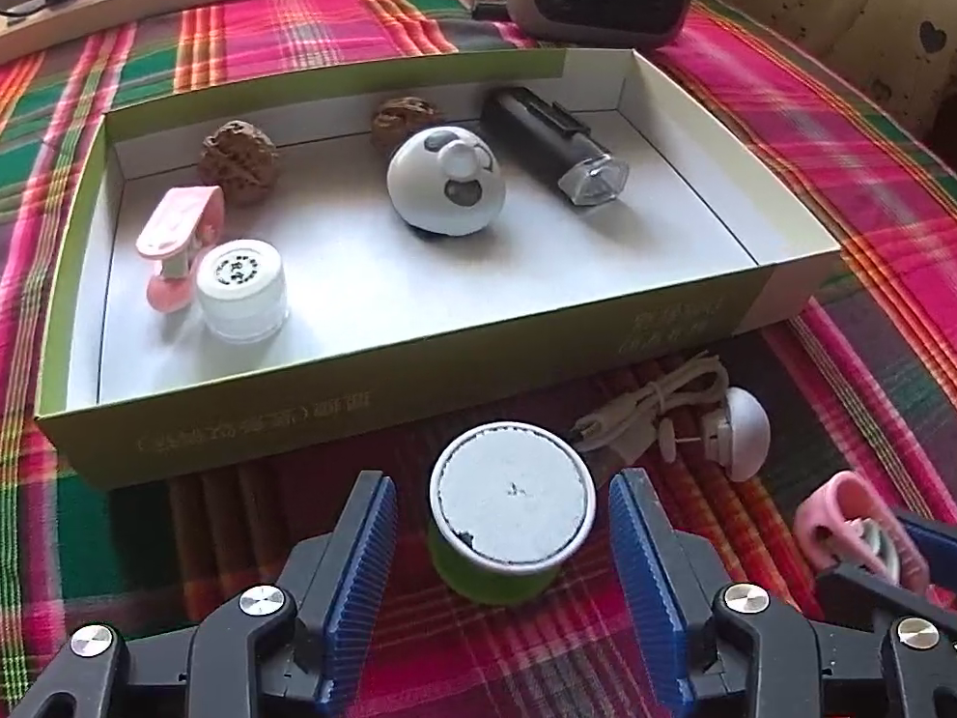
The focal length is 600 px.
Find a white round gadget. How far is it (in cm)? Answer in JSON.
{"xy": [444, 179], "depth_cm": 19.8}
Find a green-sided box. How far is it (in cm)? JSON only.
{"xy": [268, 420], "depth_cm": 13.1}
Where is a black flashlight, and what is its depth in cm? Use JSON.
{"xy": [553, 145], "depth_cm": 21.7}
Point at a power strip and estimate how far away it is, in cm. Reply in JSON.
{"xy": [114, 0], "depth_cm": 31.0}
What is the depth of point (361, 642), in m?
0.084
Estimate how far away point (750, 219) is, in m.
0.217
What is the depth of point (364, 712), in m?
0.111
